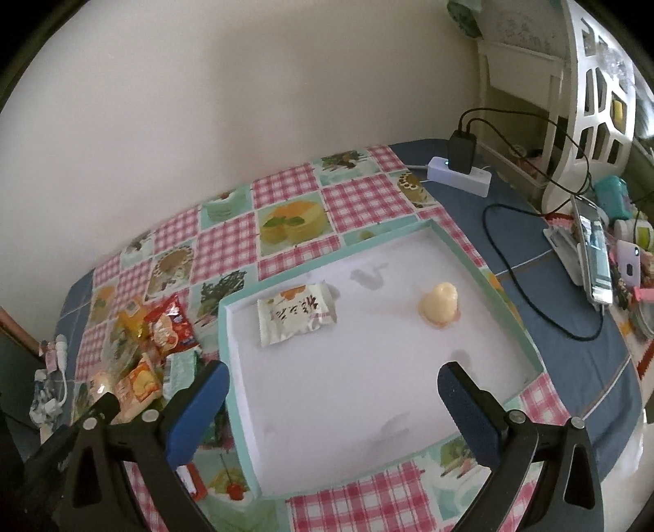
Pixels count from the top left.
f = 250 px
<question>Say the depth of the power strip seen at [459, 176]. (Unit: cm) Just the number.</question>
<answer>35</answer>
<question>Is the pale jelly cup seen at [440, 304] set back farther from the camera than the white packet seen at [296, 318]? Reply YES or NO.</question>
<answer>NO</answer>
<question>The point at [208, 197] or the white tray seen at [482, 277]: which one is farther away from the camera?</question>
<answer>point at [208, 197]</answer>
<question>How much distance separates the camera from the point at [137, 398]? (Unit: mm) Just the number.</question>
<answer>230</answer>
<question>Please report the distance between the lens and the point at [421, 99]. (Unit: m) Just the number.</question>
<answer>0.41</answer>
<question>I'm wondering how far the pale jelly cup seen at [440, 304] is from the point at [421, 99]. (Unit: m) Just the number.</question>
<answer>0.48</answer>
